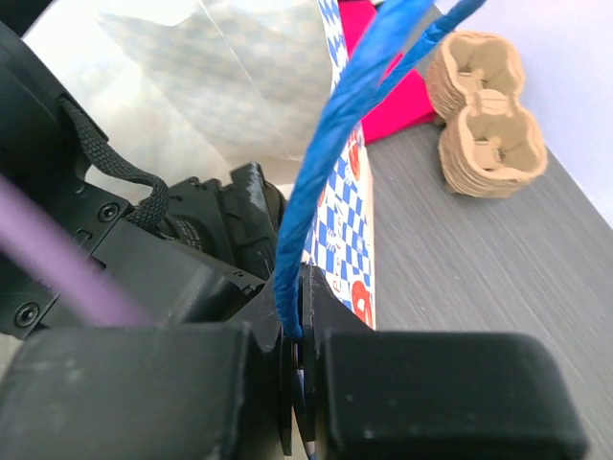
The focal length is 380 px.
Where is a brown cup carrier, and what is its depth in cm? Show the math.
Position in the image: (492, 150)
Edge pixels: (467, 32), (502, 197)
Apparent size = √((502 − 467)² + (197 − 32)²) = 169 px
True size ≈ 21.9 cm
Distance = focal length × true size ÷ apparent size = 380 × 21.9 ÷ 169 = 49.2 cm
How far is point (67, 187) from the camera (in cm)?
12.9
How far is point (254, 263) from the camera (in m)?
0.24
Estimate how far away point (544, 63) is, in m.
0.52
